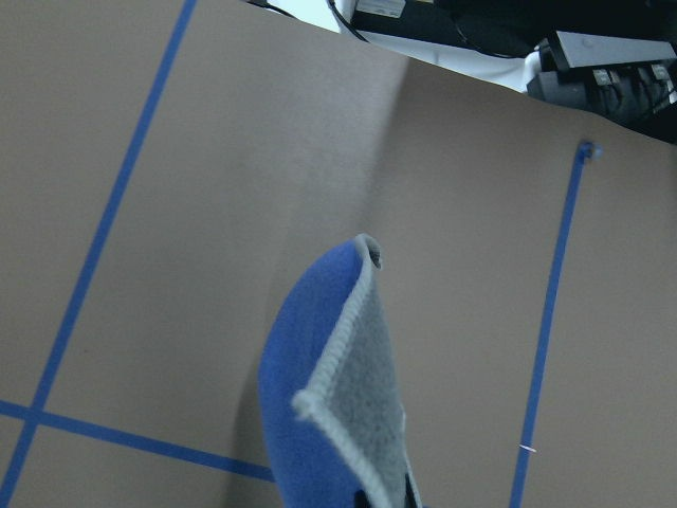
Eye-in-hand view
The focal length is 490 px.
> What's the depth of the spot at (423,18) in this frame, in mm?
The spot at (423,18) sits about 557 mm away.
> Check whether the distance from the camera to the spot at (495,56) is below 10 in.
No
